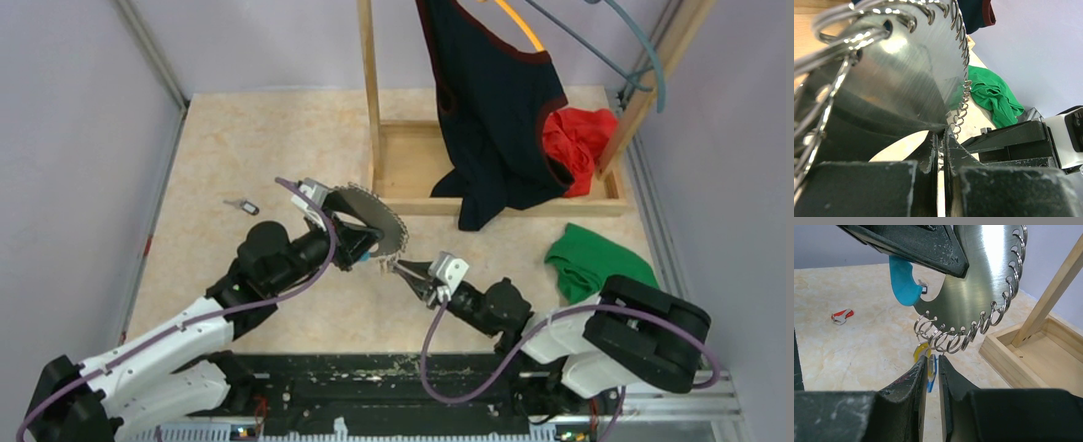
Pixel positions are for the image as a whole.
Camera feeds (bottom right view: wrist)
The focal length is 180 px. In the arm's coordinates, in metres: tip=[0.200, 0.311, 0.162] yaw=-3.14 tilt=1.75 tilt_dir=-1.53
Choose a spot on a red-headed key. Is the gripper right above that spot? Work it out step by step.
Red-headed key: pixel (841, 316)
Going straight down, the gripper lands at: (914, 432)
Offset right in the image ≈ -0.185 m
Offset up in the image ≈ 0.223 m
Image right, in the arm's axes = (cos(yaw), sin(yaw)) = (cos(-3.14), sin(-3.14)) = (-1.000, -0.002)
Image up, in the arm's axes = (-sin(yaw), cos(yaw)) = (0.002, -1.000)
Move = offset right × image right + offset up × image up = -0.185 × (-1.000, -0.002) + 0.223 × (0.002, -1.000) = (0.185, -0.223) m
Goal = tip + move = (0.200, 0.311) + (0.185, -0.223) = (0.385, 0.088) m
Distance to move = √(0.185² + (-0.223)²) = 0.290 m
Lined up (within 0.02 m)? 0.290 ≥ 0.02, so no
